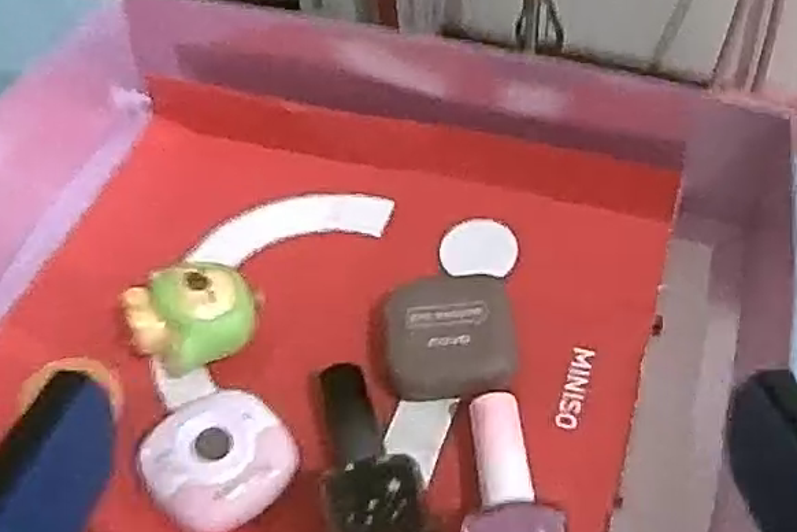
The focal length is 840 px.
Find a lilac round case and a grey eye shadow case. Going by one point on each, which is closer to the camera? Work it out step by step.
Lilac round case: at (219, 461), depth ≈ 25.5 cm
Grey eye shadow case: at (452, 331), depth ≈ 30.0 cm
Depths: 25.5 < 30.0
Closer: lilac round case
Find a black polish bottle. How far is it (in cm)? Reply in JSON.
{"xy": [370, 475], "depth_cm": 25.8}
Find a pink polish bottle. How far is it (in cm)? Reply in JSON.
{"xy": [514, 516], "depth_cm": 24.5}
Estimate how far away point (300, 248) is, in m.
0.35
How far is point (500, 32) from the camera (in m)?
1.53
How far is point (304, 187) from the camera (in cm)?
37.7
